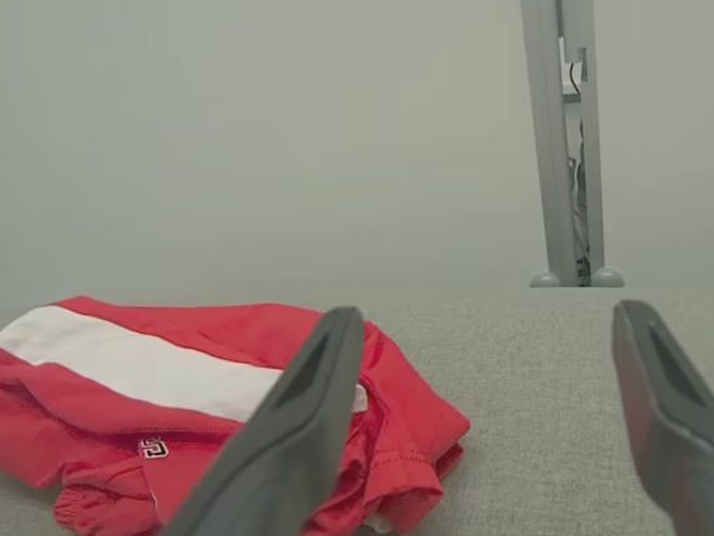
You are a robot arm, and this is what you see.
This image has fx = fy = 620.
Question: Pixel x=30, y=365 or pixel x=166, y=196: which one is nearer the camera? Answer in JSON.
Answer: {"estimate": "pixel x=30, y=365"}

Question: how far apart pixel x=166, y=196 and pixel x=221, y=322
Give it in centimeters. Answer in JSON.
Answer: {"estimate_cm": 58.6}

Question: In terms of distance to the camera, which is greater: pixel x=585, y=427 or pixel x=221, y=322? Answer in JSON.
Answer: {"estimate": "pixel x=221, y=322"}

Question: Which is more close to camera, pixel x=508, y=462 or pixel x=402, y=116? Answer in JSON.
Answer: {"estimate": "pixel x=508, y=462"}

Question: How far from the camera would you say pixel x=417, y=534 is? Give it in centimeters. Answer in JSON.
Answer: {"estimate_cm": 25.5}

